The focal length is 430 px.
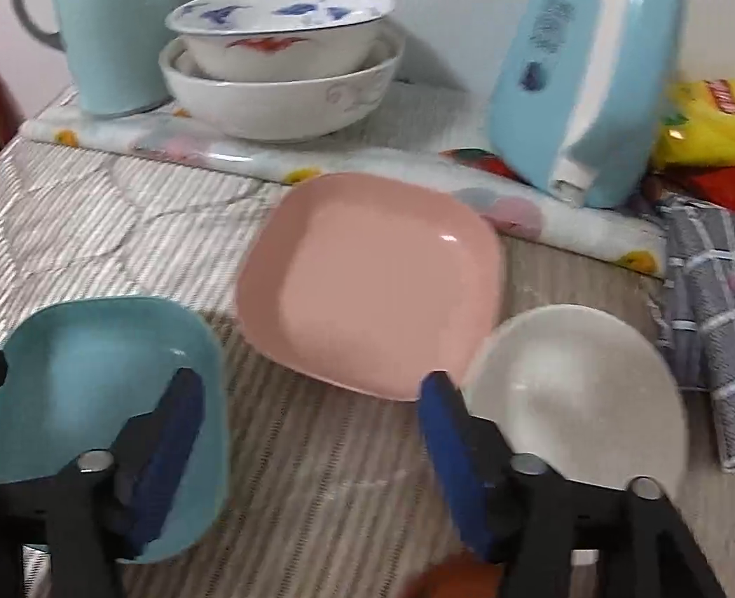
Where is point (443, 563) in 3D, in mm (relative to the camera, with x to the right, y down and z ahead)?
(36, 115, 160)

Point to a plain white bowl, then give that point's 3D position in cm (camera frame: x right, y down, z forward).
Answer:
[583,393], at (11.7, 5.2, 20.8)

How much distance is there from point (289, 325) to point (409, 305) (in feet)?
0.239

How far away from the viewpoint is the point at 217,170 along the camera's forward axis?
0.303m

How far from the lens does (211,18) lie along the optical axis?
0.304m

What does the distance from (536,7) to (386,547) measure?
1.125 feet

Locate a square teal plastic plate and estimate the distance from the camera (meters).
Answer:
[93, 407], 0.198 meters

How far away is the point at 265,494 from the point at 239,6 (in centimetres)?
39.4

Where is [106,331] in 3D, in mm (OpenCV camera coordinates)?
(-147, 21, 213)

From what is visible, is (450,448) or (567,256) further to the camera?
(567,256)

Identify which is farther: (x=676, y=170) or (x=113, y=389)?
(x=676, y=170)

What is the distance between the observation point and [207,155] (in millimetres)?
293

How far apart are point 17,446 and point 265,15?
15.86 inches

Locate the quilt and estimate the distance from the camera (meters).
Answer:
[317,498], 0.197 meters

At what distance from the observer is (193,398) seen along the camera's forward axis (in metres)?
0.100

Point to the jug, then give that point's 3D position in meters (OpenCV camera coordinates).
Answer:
(107, 22), at (-0.219, -0.240, 0.266)

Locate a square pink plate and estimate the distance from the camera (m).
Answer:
(366, 281), 0.267 m

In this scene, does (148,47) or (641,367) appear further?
(148,47)

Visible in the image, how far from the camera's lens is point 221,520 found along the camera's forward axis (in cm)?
18.5

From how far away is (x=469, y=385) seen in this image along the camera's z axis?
173 mm

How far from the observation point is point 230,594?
0.545ft

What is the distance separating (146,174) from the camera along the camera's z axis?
12.04 inches
